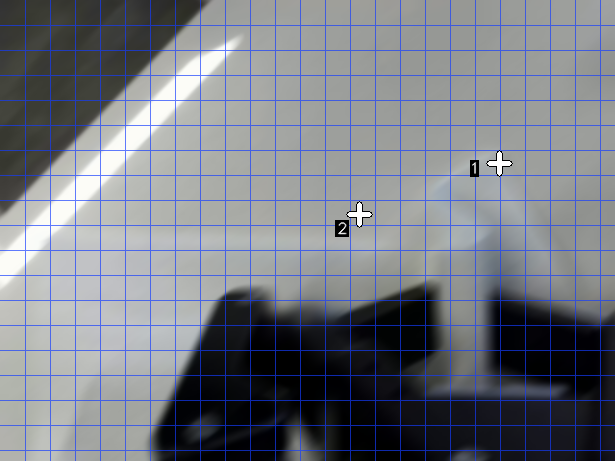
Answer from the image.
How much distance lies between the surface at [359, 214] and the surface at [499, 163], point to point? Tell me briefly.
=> Roughly 4.8 centimeters.
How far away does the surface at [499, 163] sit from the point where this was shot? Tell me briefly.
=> Looks like 14.6 centimeters.
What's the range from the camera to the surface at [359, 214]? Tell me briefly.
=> Somewhere near 15.3 centimeters.
